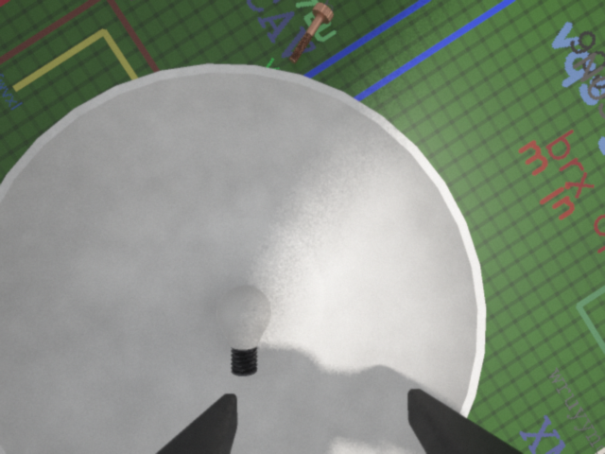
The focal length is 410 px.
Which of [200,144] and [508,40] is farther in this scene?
[508,40]

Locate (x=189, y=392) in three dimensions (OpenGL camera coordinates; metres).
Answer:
(-0.053, -0.078, -0.194)

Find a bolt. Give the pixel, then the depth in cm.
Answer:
[319,18], 18.8 cm

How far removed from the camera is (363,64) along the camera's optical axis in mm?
196

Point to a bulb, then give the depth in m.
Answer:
(244, 325), 0.172 m

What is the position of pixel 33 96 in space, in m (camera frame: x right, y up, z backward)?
(-0.125, 0.060, -0.192)

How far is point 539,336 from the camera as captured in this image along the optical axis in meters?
0.205

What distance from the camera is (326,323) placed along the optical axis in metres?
0.196

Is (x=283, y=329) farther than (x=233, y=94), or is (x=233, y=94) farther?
(x=283, y=329)

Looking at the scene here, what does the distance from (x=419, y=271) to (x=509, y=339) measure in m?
0.073

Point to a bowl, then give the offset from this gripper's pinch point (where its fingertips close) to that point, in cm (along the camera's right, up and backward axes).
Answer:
[209, 221], offset (-5.1, 6.9, -4.0)

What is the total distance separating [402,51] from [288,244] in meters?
0.106

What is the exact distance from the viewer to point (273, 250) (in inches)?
7.65

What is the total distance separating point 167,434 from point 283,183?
0.123m

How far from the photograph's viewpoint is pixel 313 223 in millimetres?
193

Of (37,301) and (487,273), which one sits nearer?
(37,301)

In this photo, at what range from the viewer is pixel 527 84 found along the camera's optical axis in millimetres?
199

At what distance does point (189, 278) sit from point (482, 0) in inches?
7.54

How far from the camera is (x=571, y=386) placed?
8.13 inches

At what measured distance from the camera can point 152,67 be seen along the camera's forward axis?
19.3cm
